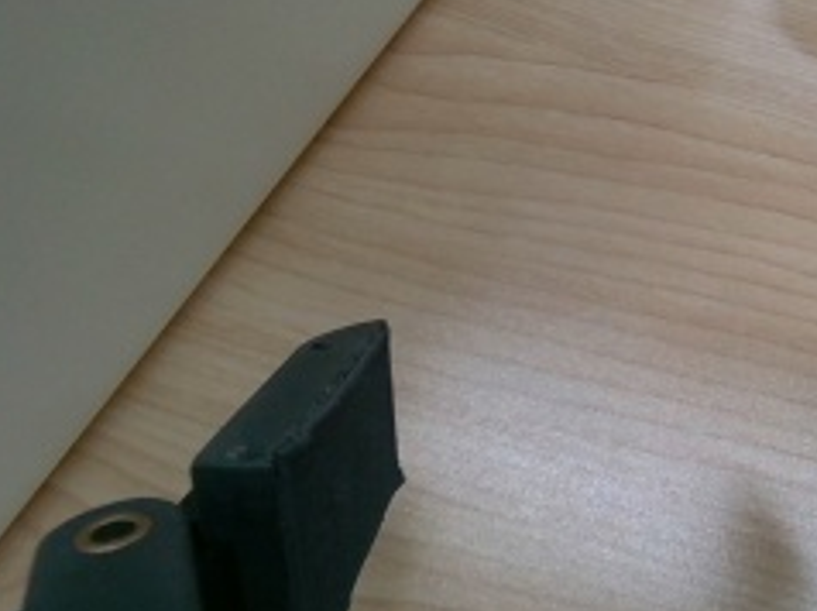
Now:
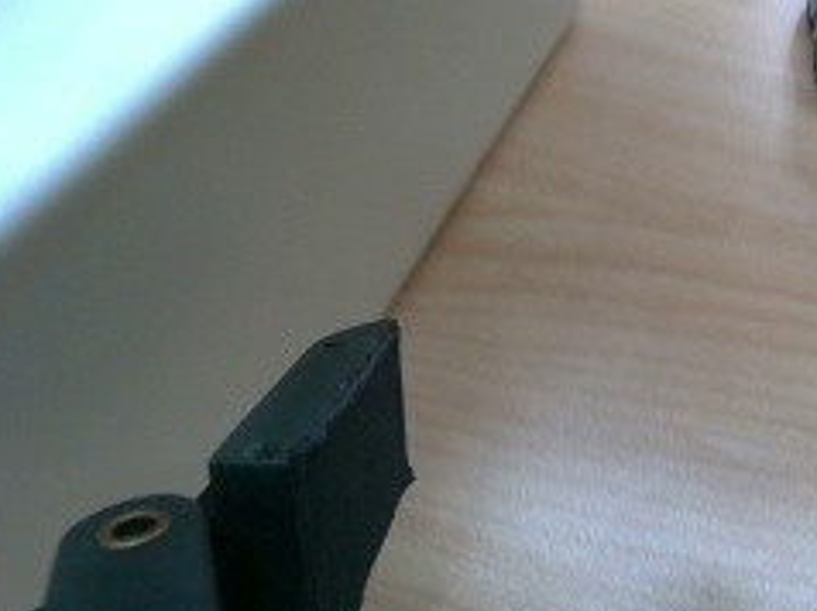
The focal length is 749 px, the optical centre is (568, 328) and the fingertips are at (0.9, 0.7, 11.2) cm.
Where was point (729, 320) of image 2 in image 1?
[695, 174]
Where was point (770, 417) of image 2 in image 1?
[736, 273]
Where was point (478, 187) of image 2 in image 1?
[423, 22]
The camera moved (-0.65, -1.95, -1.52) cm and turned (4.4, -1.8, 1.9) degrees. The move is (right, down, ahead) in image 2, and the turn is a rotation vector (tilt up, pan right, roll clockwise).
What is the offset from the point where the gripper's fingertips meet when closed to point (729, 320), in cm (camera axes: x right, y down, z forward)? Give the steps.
In image 1: (695, 174)
Lens distortion: small
Without the rotation = (695, 174) rotated by (-4.4, 1.8, -1.9) degrees = (713, 228)
Shift in y = 228 - 320 = -92 px
Pixels from centre = 228 - 328 = -100 px
Depth = (focal length * move down - pixels from centre * move ahead) / shift = (749 * (-1.95) - (-100) * (-1.52)) / (-92) = (-1460.55 - 152) / (-92) = -1612.55 / (-92) = 17.5 cm
Right of the camera = (x - centre x) * depth / focal length = (729 - 568) * 17.5 / 749 = 3.8 cm
Down from the camera = (y - centre y) * depth / focal length = (320 - 328) * 17.5 / 749 = -0.2 cm
Offset = (right, down, depth) - fingertips = (3.8, -0.2, 17.5) - (0.9, 0.7, 11.2) = (2.9, -0.9, 6.3) cm
Between the fingers? no
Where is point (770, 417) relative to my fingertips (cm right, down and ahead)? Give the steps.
In image 1: (736, 273)
Lens distortion: small
Without the rotation = (736, 273) rotated by (-4.4, 1.8, -1.9) degrees = (759, 324)
Shift in y = 324 - 417 = -93 px
Pixels from centre = 324 - 328 = -4 px
Depth = (focal length * move down - pixels from centre * move ahead) / shift = (749 * (-1.95) - (-4) * (-1.52)) / (-93) = (-1460.55 - 6.08) / (-93) = -1466.63 / (-93) = 15.8 cm
Right of the camera = (x - centre x) * depth / focal length = (770 - 568) * 15.8 / 749 = 4.3 cm
Down from the camera = (y - centre y) * depth / focal length = (417 - 328) * 15.8 / 749 = 1.9 cm
Offset = (right, down, depth) - fingertips = (4.3, 1.9, 15.8) - (0.9, 0.7, 11.2) = (3.4, 1.2, 4.6) cm
Between the fingers? no
